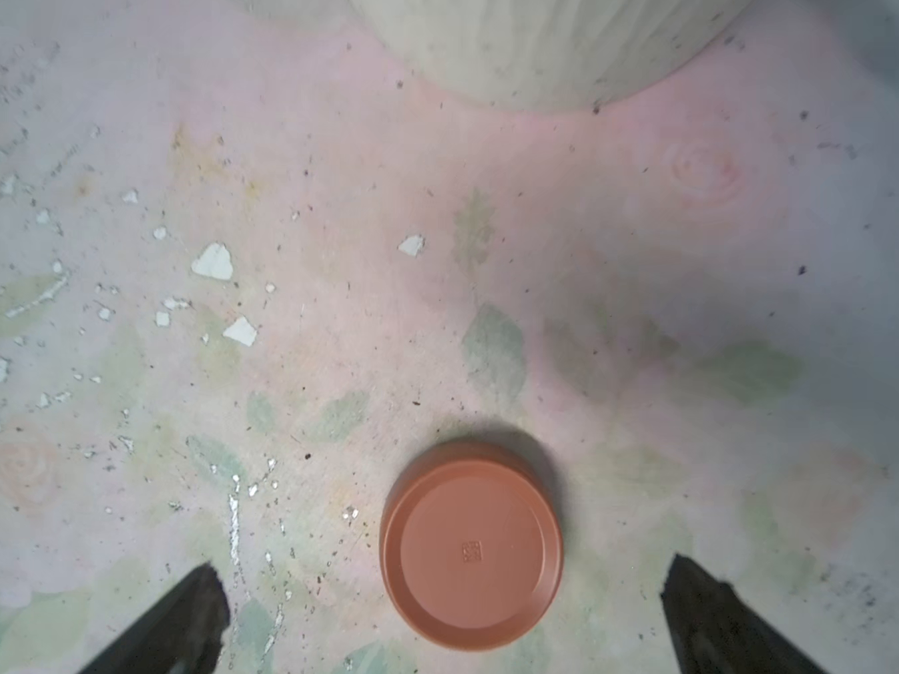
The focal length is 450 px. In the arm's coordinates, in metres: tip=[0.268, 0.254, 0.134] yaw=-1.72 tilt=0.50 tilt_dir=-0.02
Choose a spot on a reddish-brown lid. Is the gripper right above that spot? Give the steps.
Reddish-brown lid: pixel (472, 538)
Where the gripper would land: (450, 450)
Error right in the picture ≈ 0.009 m
Error up in the picture ≈ -0.035 m
Picture right, in the arm's axes = (cos(yaw), sin(yaw)) = (cos(-1.72), sin(-1.72)) = (-0.149, -0.989)
Picture up, in the arm's axes = (-sin(yaw), cos(yaw)) = (0.989, -0.149)
Move = error right × picture right + error up × picture up = 0.009 × (-0.149, -0.989) + (-0.035) × (0.989, -0.149) = (-0.036, -0.004) m
Target = tip + move = (0.268, 0.254) + (-0.036, -0.004) = (0.232, 0.250) m
Length of the move = √((-0.036)² + (-0.004)²) = 0.036 m
Lined up (within 0.02 m)? 0.036 ≥ 0.02, so no
